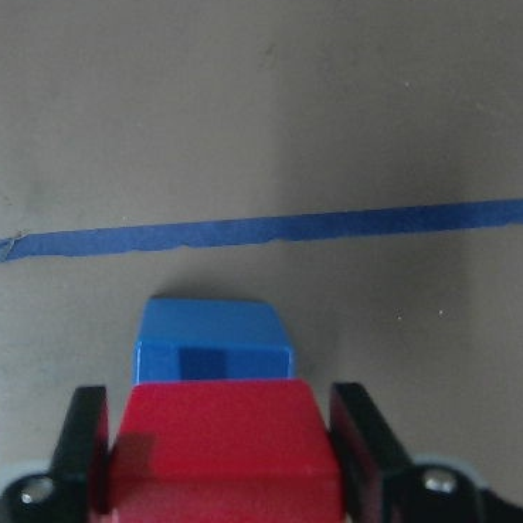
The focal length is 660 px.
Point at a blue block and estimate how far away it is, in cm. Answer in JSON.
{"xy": [213, 339], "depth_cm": 20.8}
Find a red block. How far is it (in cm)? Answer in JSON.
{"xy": [224, 448], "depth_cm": 14.4}
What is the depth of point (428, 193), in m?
0.24
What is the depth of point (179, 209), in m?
0.25
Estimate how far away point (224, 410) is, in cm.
16.0
